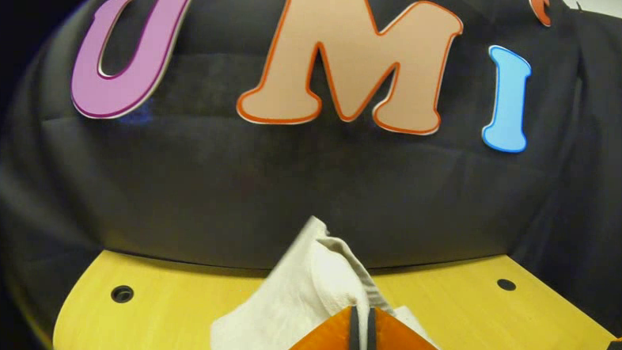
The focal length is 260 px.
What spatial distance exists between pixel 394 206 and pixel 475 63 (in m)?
0.314

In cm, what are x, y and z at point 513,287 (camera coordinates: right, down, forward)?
(45.0, 28.7, 38.1)

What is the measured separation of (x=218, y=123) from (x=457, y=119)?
1.156 ft

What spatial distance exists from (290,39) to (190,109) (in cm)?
15.3

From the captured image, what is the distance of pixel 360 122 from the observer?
324 mm

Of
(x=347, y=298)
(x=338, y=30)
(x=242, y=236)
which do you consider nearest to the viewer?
(x=347, y=298)

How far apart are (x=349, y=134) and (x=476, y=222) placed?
1.149 feet

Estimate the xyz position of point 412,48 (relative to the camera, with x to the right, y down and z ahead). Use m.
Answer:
(0.125, -0.202, 0.287)

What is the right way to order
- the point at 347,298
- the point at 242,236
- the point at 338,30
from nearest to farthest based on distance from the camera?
the point at 347,298 < the point at 338,30 < the point at 242,236

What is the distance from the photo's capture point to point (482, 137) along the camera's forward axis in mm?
367

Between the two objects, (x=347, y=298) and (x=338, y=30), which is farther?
(x=338, y=30)

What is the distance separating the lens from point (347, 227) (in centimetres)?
38.2

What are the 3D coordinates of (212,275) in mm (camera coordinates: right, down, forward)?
(-201, 208, 431)

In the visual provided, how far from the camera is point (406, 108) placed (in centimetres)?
32.3

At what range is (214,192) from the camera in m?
0.337

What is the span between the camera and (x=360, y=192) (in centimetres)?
36.1

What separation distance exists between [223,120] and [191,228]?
19.1 centimetres

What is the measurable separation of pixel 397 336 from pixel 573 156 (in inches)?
32.15

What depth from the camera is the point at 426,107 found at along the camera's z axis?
0.326 meters

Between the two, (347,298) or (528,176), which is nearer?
(347,298)

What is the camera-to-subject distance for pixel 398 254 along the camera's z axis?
1.388 feet

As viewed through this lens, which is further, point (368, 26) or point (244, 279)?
point (244, 279)

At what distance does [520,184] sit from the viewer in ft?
1.373
